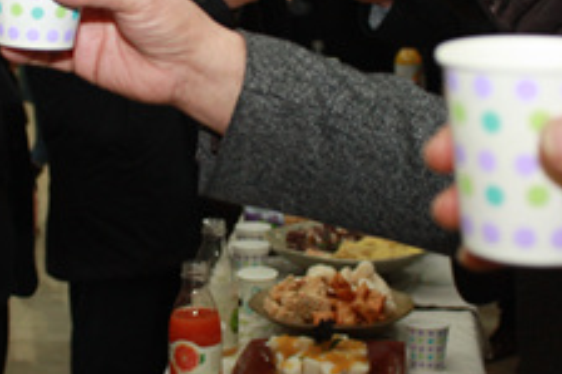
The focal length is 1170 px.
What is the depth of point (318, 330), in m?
2.566
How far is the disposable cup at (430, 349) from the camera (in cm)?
249.8
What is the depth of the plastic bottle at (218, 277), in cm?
271.9
